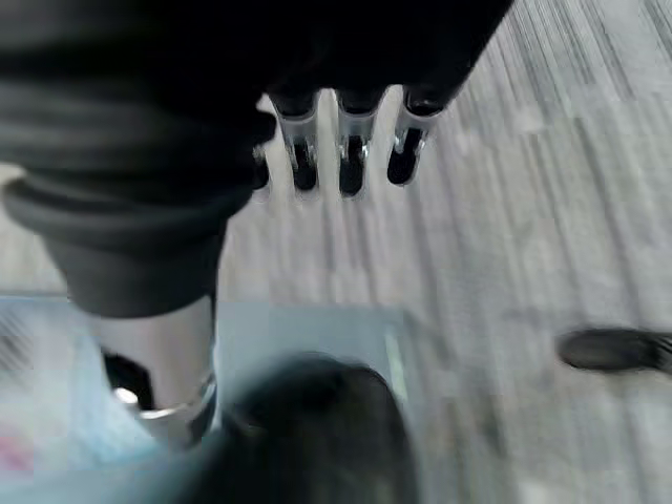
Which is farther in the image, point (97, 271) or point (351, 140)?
point (351, 140)

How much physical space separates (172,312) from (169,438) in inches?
2.48

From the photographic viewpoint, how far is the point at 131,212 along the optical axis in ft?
0.16

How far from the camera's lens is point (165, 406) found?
93 millimetres

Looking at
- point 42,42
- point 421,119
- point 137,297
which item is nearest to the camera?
point 42,42

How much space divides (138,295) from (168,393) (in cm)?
4.0

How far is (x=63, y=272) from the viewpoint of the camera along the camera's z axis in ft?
0.21

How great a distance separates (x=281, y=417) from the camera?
206 mm

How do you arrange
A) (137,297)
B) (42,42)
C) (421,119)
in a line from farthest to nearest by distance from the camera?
(421,119), (137,297), (42,42)

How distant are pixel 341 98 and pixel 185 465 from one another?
171 millimetres

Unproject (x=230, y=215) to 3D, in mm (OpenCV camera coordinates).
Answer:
(-16, -10, 61)

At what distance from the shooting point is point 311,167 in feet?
0.56

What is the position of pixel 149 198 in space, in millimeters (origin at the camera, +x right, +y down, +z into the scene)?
(-25, -10, 49)

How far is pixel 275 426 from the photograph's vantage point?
19.6 centimetres

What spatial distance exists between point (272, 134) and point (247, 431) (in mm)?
167

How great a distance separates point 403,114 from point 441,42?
0.08m

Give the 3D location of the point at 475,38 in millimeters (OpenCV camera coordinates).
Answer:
(35, -52, 76)

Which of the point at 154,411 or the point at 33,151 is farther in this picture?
the point at 154,411

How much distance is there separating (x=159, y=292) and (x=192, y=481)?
0.425ft

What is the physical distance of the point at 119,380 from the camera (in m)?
0.09

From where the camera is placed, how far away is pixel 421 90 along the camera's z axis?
0.322 feet

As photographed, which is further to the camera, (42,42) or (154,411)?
(154,411)

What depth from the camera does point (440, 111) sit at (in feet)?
0.43
